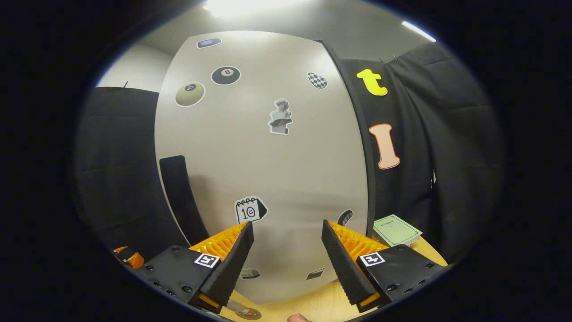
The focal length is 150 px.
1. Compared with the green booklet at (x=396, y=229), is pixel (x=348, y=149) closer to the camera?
yes
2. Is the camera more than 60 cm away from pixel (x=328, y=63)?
no
